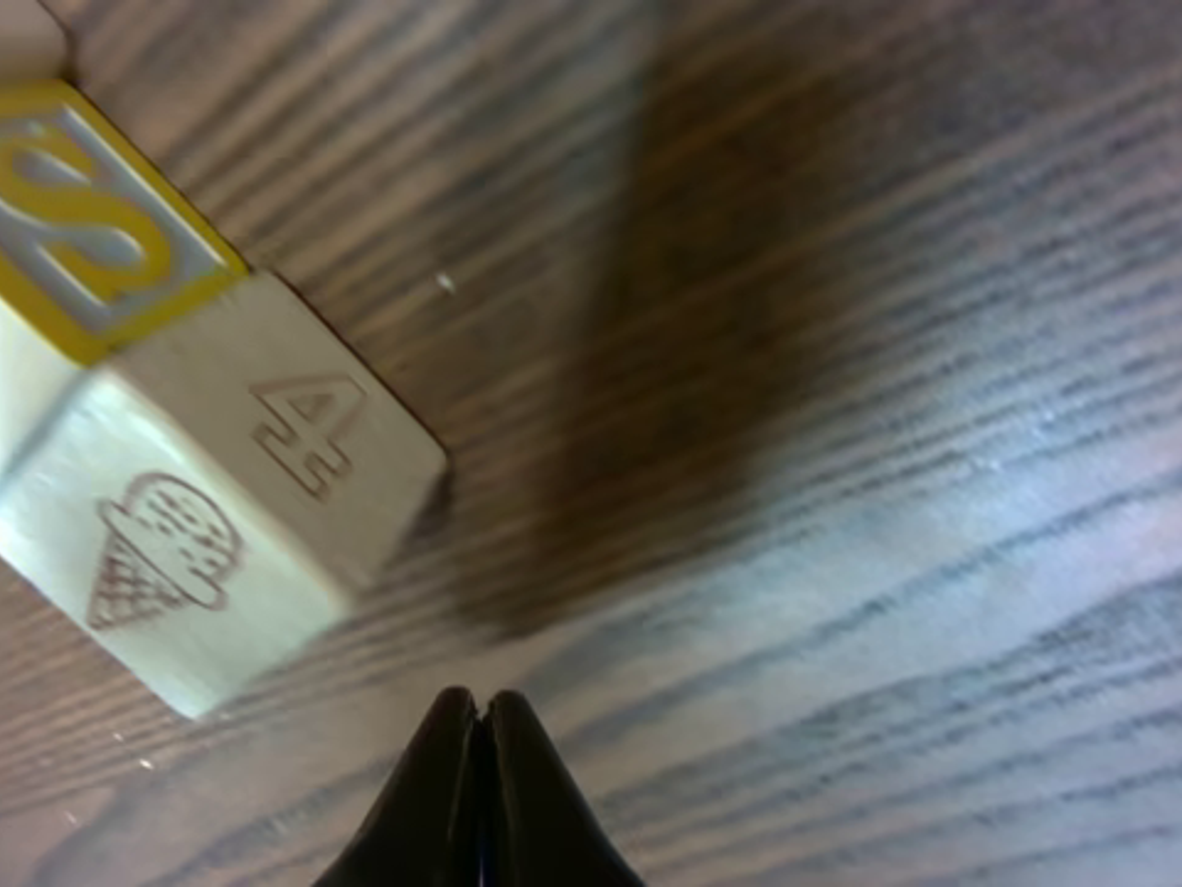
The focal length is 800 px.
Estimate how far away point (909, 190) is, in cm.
7.2
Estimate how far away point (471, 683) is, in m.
0.114
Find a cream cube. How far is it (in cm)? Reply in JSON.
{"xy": [215, 494], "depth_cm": 7.1}
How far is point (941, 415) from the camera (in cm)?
8.0
